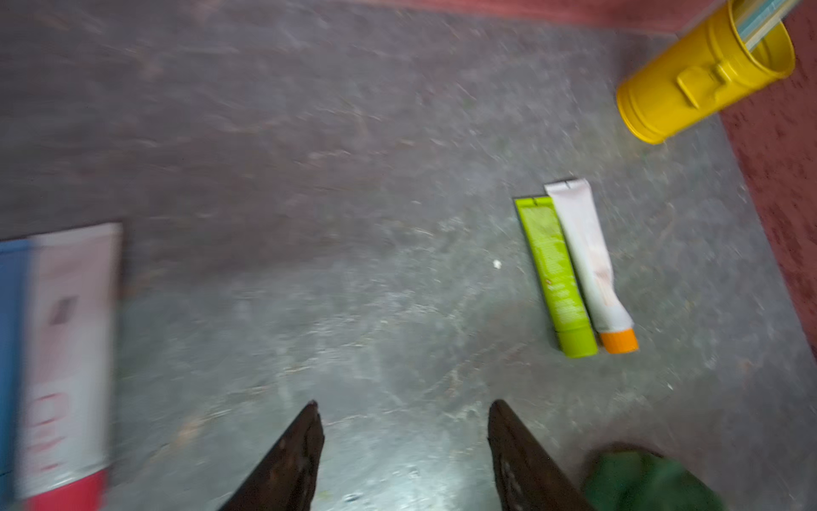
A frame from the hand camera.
jaw tip to the red-capped toothpaste tube at (66, 354) distance: 8.3 in.
